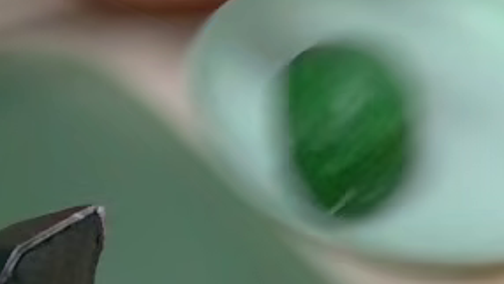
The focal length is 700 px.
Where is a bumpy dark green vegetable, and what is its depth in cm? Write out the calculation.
Pixel: (346, 99)
Edges: (290, 138), (410, 121)
Apparent span = √((410 − 290)² + (138 − 121)²) = 121 px
True span ≈ 5.0 cm
Depth = focal length × true span ÷ apparent span = 700 × 5.0 ÷ 121 = 28.9 cm
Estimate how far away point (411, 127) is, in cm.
28.9
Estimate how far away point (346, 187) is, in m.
0.264
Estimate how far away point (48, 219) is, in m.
0.089
